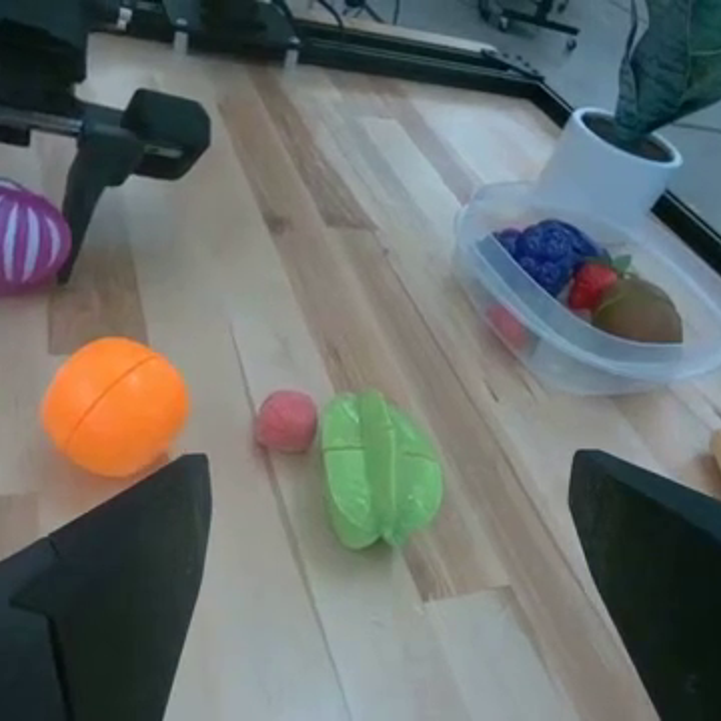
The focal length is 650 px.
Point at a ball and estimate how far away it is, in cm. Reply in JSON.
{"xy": [117, 403], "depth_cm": 23.2}
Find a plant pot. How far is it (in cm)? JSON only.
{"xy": [601, 181], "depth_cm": 50.7}
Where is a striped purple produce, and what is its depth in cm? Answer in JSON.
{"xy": [11, 231], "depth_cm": 28.8}
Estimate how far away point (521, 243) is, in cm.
41.2
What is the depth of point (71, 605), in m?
0.061
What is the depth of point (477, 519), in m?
0.295
